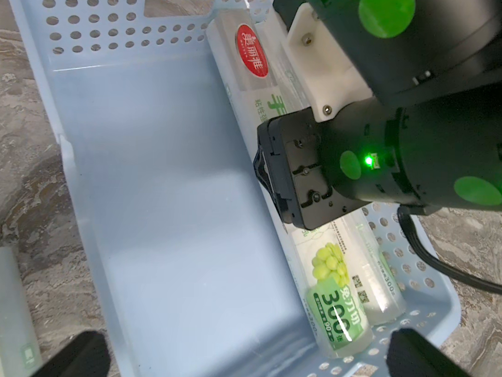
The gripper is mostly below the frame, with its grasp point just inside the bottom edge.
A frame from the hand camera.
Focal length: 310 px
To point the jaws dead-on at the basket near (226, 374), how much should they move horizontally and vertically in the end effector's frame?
0.7 inches left; 6.2 inches down
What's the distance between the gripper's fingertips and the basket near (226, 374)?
7.2 inches
